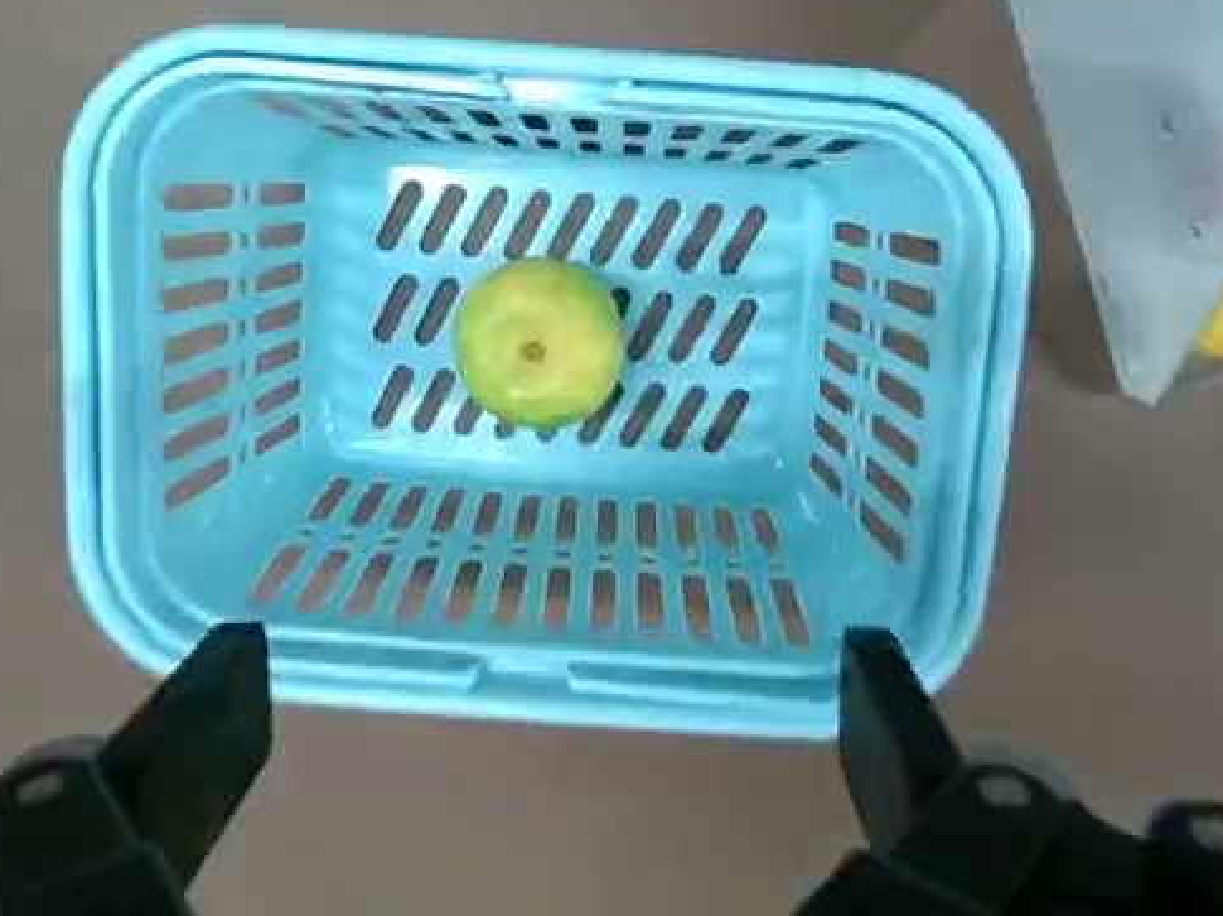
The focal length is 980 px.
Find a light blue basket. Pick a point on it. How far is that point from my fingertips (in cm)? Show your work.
Where the fingertips would meet: pixel (560, 642), depth ≈ 15.6 cm
Light blue basket: pixel (805, 233), depth ≈ 49.5 cm
Forward = object depth - fingertip depth = 49.5 - 15.6 = 33.9 cm
Right of the fingertips ≈ 10.6 cm
Down from the fingertips ≈ -9.7 cm
Total distance = √(forward² + right² + down²) = √(33.9² + 10.6² + (-9.7)²) = 36.8 cm
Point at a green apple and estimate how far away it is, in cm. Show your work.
Location: (538, 324)
Edge pixels: (513, 262), (566, 423)
Size in the image = √((566 - 513)² + (423 - 262)²) = 169 px
Physical size ≈ 7.7 cm
Distance = focal length × physical size / size in the image = 980 × 7.7 / 169 = 44.7 cm
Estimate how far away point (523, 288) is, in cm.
44.5
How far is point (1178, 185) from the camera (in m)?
0.392
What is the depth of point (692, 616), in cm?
39.9
